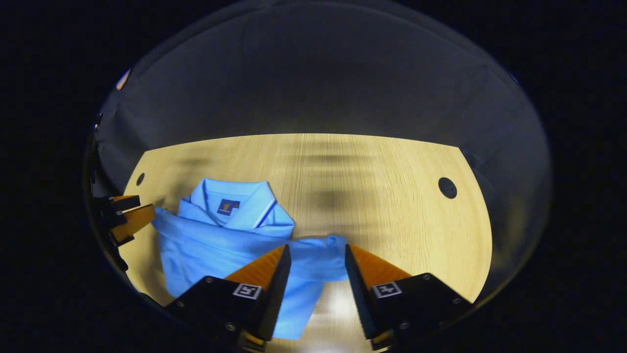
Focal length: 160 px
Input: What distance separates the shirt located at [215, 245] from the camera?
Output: Estimated at 7.3 in.
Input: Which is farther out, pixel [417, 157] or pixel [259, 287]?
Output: Farther: pixel [417, 157]
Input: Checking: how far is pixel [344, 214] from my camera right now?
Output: It's about 8.9 in away.
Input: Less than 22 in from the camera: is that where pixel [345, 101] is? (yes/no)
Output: yes
